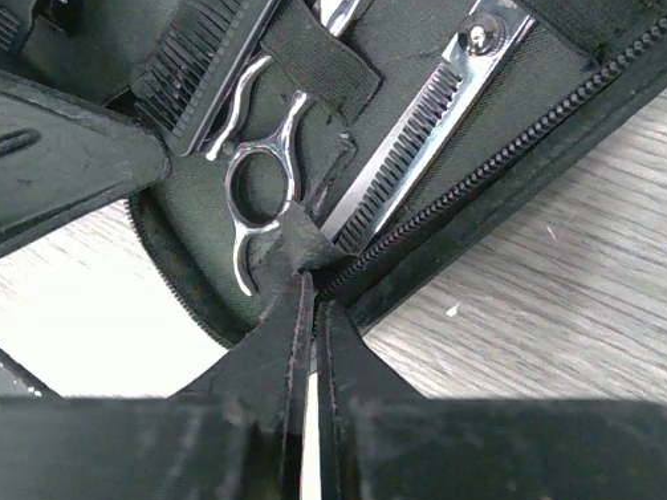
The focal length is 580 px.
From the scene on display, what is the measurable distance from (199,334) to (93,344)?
0.06 meters

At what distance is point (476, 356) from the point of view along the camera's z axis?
153mm

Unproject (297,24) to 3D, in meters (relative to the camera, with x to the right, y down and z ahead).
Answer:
(-0.009, -0.056, 0.143)

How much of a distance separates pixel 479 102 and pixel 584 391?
75mm

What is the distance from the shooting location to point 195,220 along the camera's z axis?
17.9 cm

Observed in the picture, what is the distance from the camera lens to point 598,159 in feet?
0.41

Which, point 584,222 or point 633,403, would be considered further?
point 584,222

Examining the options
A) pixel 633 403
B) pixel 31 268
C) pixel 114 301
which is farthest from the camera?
pixel 31 268

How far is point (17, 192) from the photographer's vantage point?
0.15 metres

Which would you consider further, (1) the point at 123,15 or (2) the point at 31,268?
(2) the point at 31,268

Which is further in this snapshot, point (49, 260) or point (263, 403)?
point (49, 260)

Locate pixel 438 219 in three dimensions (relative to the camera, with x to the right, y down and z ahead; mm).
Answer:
(25, -7, 139)

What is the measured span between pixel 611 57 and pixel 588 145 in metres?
0.02

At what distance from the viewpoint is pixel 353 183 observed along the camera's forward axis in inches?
5.80

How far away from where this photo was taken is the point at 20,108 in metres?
0.14

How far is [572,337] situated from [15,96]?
0.15 meters

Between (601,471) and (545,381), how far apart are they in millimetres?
121

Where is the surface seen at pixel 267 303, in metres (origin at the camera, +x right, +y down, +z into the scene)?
(-0.020, 0.016, 0.169)

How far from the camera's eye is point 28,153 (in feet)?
0.48

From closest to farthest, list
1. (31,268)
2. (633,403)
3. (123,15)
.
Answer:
(633,403), (123,15), (31,268)

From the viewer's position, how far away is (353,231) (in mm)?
149

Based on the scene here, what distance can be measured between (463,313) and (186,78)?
10.1cm

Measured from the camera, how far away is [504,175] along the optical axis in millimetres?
131
